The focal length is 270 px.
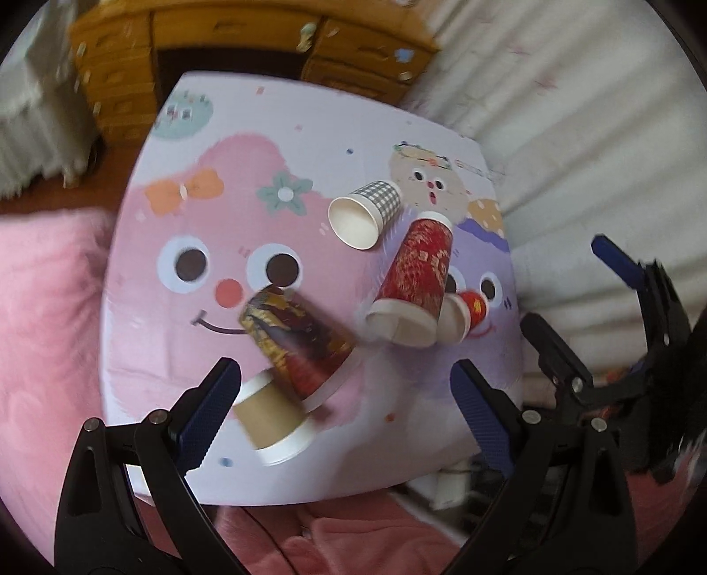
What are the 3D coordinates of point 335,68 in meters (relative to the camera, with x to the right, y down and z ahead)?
(-0.044, -0.714, 0.708)

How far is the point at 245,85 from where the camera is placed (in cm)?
40.7

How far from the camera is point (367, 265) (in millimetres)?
395

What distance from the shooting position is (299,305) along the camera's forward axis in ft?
0.925

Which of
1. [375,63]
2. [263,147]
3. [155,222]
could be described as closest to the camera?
[155,222]

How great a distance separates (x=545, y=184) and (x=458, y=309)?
0.377 metres

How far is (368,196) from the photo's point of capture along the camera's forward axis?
336 millimetres

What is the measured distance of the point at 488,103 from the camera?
50.1 centimetres

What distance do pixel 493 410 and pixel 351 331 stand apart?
0.941ft

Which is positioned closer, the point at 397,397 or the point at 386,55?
the point at 397,397

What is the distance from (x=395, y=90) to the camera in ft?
2.628

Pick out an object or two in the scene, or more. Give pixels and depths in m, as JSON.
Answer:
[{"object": "brown cup", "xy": [270, 415], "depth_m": 0.239}, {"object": "tall red cup", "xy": [416, 282], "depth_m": 0.315}, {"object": "checked cup", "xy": [367, 213], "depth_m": 0.337}, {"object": "small red cup", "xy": [464, 312], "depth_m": 0.342}, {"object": "little table", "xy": [146, 247], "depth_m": 0.288}]

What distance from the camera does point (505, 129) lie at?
1.705ft

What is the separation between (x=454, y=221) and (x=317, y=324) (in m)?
0.355

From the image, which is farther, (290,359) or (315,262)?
(315,262)

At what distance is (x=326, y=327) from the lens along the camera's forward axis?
0.276m

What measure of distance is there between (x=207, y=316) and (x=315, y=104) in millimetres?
430

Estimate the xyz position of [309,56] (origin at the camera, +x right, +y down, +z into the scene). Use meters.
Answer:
(-0.127, -0.735, 0.658)
